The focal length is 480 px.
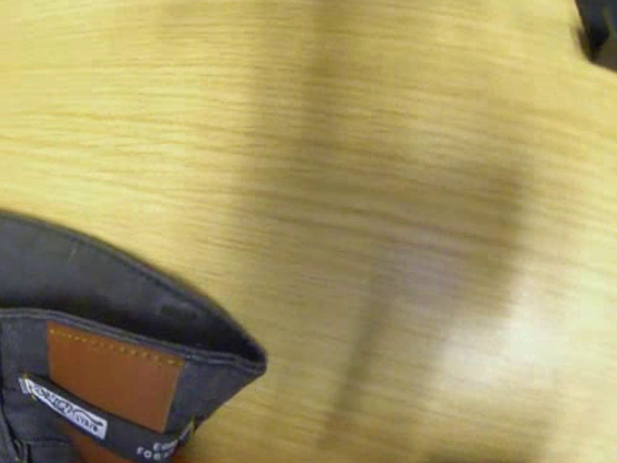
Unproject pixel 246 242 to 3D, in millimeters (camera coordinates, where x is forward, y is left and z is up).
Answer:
(137, 18, -4)

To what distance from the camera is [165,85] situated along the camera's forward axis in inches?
5.81

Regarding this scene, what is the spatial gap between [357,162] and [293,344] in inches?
2.41

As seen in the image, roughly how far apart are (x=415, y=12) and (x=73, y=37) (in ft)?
0.430

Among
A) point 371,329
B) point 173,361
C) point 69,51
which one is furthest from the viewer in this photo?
point 69,51

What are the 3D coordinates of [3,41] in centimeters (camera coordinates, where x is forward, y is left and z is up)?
(16.5, 12.7, 10.6)

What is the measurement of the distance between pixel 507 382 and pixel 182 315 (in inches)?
3.93

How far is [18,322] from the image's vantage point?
11.5cm

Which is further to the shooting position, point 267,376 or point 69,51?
point 69,51

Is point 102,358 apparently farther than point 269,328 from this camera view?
No

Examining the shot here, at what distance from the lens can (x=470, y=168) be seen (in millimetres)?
130

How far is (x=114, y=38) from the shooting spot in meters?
0.154

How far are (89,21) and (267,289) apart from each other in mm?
138

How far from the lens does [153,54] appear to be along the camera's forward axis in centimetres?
15.0

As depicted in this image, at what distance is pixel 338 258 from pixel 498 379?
62mm

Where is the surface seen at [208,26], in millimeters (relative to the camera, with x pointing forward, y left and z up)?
(148, 28, 81)

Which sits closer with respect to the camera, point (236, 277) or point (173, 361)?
point (173, 361)

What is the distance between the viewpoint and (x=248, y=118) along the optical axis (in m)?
0.142

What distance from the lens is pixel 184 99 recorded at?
0.478 ft

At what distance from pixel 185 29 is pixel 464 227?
0.381 feet

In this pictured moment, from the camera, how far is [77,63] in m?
0.155

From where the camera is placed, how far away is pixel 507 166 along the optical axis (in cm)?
12.9

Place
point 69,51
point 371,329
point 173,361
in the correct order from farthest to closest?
point 69,51 → point 371,329 → point 173,361
